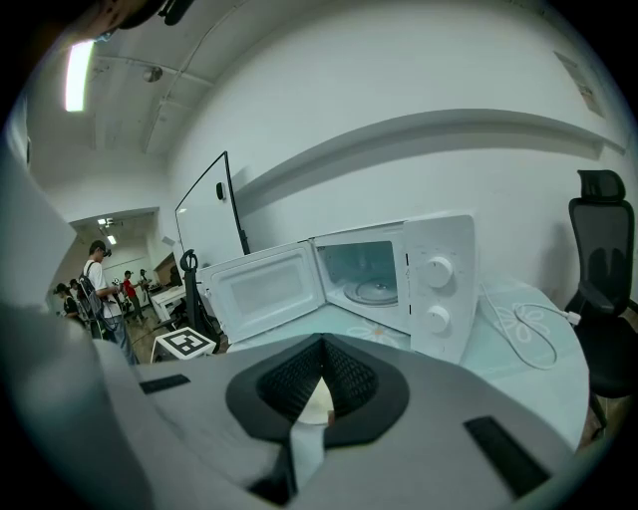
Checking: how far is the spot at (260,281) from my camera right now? Around 0.441 m.
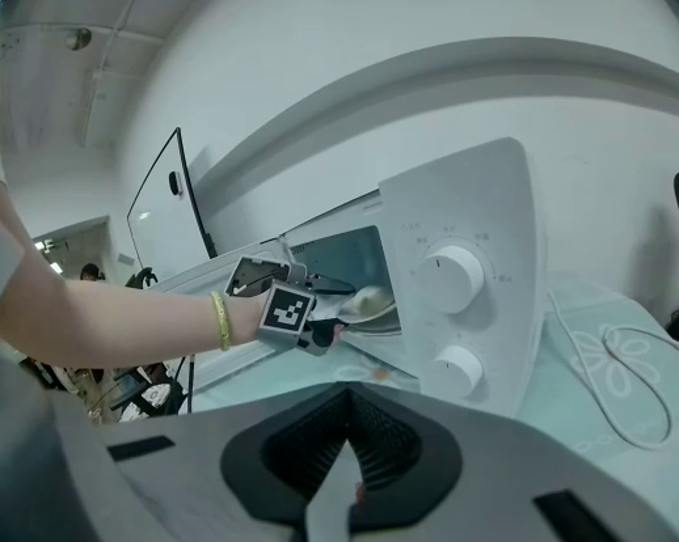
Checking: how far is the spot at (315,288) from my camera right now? Around 0.292 m.
